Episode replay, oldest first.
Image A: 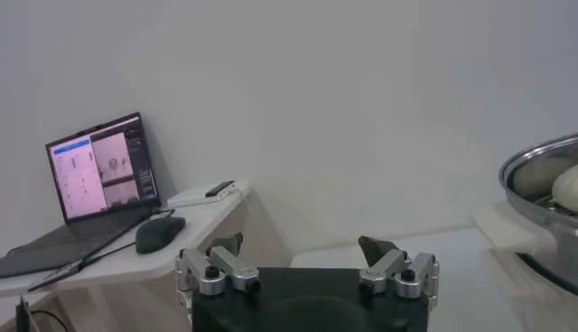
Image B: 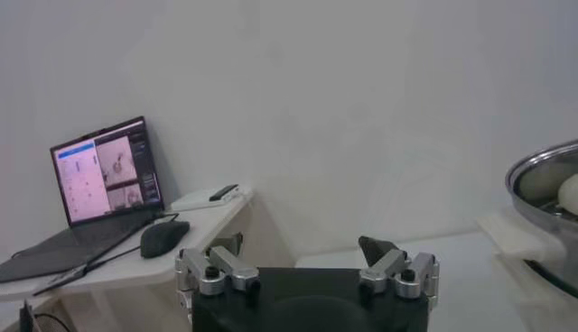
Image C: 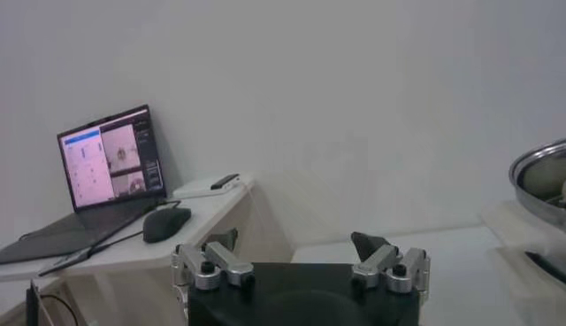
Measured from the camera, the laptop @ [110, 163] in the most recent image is 804 millimeters away.
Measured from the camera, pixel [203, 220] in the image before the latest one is 605 millimeters away.
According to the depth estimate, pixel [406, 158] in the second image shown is 631 millimeters from the camera.
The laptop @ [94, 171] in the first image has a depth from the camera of 804 millimeters.
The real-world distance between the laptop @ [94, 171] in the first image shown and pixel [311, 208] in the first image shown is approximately 598 millimeters.
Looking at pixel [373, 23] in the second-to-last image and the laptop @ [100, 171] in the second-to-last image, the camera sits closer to pixel [373, 23] in the second-to-last image.
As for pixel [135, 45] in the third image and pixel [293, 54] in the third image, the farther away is pixel [135, 45] in the third image.
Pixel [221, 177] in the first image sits 753 millimeters from the camera.
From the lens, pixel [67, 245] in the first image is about 642 millimeters away.
